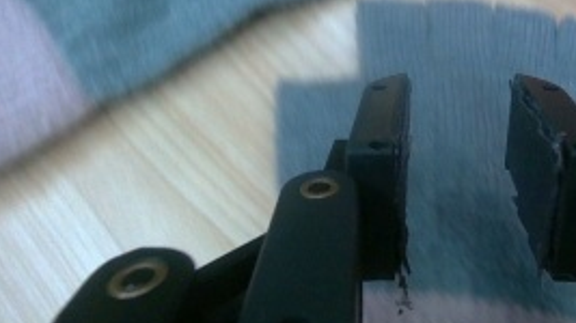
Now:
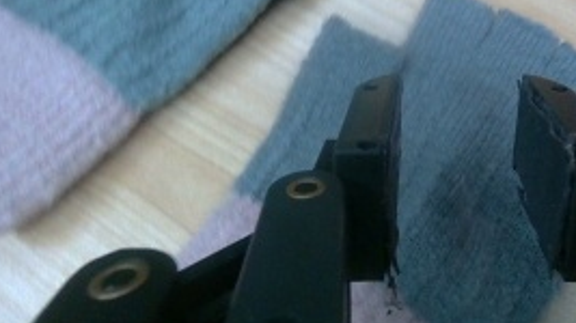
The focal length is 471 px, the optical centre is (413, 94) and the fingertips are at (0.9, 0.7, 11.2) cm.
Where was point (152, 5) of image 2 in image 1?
out of view
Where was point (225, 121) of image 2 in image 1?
[180, 128]
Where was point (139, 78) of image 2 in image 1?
[101, 67]
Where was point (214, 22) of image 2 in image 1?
[191, 23]
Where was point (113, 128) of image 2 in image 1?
[62, 113]
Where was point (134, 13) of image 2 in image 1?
out of view
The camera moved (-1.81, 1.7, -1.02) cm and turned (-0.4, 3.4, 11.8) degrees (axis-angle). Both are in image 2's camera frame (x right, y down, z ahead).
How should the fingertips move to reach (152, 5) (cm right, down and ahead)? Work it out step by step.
In image 1: out of view, so can't triangulate
Estimated depth ~ 16.5 cm
Right of the camera = (x - centre x) * depth / focal length = (152 - 413) * 16.5 / 471 = -9.1 cm
Down from the camera = (y - centre y) * depth / focal length = (5 - 94) * 16.5 / 471 = -3.1 cm
From the fingertips = (right, down, depth) - fingertips = (-9.1, -3.1, 16.5) - (0.9, 0.7, 11.2) = (-10.0, -3.8, 5.3) cm
Between the fingers? no
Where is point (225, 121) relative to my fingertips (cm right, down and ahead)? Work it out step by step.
In image 1: (180, 128)
Lens distortion: small
Without the rotation = (180, 128) rotated by (0.4, -3.4, -11.8) degrees = (157, 177)
Disparity in x = 157 - 225 = -68 px
Pixels from centre = 157 - 413 = -256 px
Depth = (focal length * move right - pixels from centre * move ahead) / disparity = (471 * (-1.81) - (-256) * (-1.02)) / (-68) = (-852.51 - 261.12) / (-68) = -1113.63 / (-68) = 16.4 cm
Right of the camera = (x - centre x) * depth / focal length = (225 - 413) * 16.4 / 471 = -6.5 cm
Down from the camera = (y - centre y) * depth / focal length = (121 - 94) * 16.4 / 471 = 0.9 cm
From the fingertips = (right, down, depth) - fingertips = (-6.5, 0.9, 16.4) - (0.9, 0.7, 11.2) = (-7.4, 0.2, 5.2) cm
Between the fingers? no
